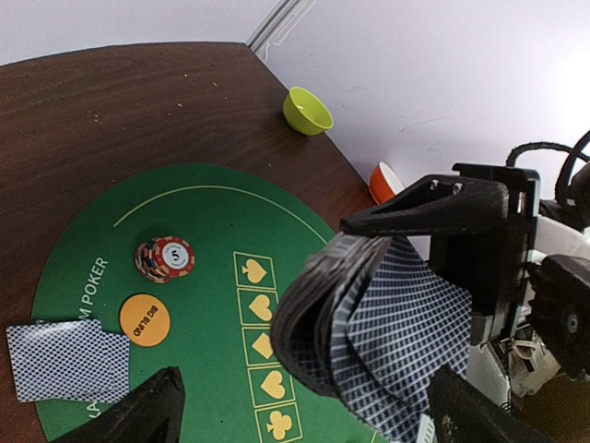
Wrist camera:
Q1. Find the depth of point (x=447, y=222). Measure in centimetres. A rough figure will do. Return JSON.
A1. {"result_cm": 13}

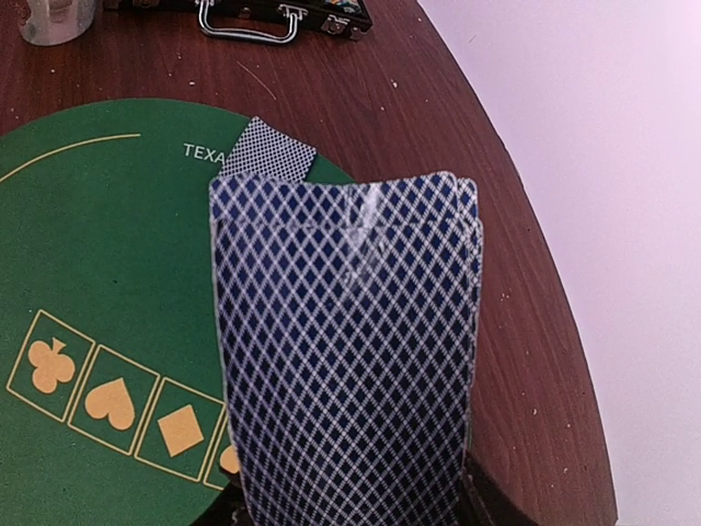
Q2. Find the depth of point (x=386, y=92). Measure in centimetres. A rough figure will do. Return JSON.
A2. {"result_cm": 39}

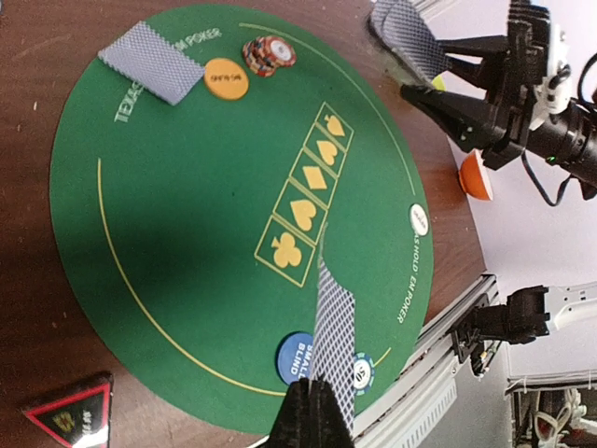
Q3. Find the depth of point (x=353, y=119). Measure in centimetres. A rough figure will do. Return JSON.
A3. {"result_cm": 40}

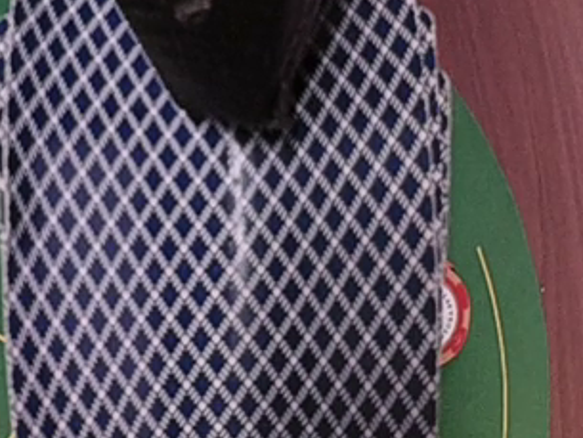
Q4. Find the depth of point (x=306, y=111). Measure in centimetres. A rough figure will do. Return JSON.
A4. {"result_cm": 8}

